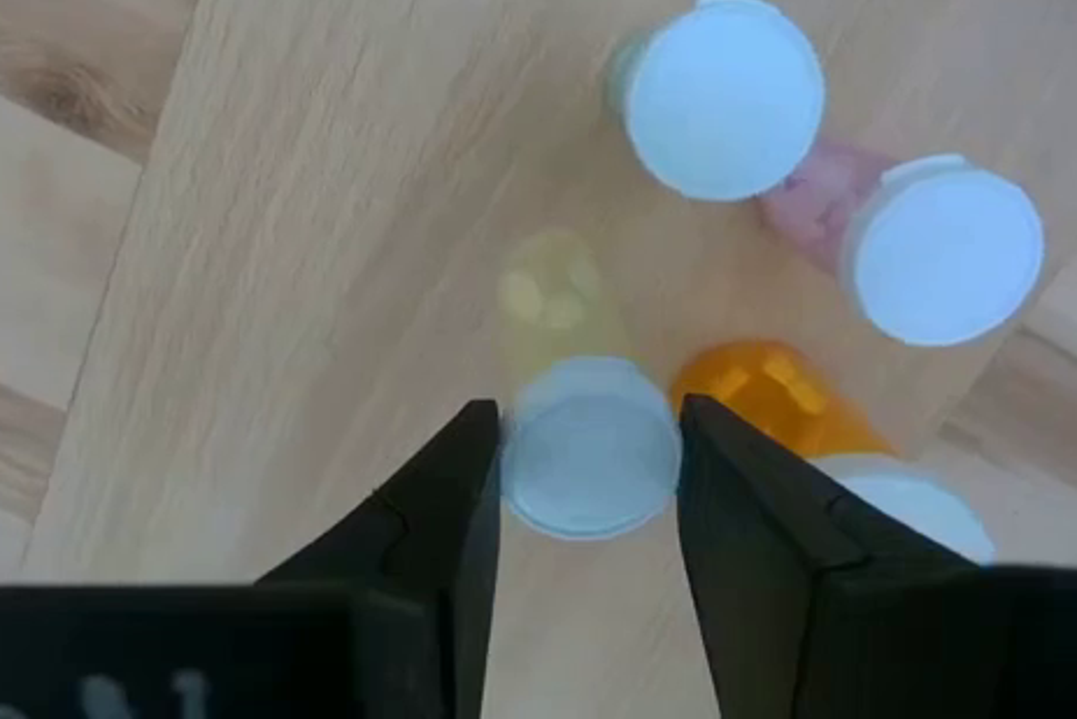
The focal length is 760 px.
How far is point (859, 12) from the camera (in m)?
0.158
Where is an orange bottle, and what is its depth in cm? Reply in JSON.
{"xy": [752, 373], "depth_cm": 17.1}
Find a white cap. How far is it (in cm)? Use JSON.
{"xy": [592, 459], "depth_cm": 9.9}
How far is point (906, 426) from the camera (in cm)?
18.6
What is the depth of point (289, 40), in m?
0.160
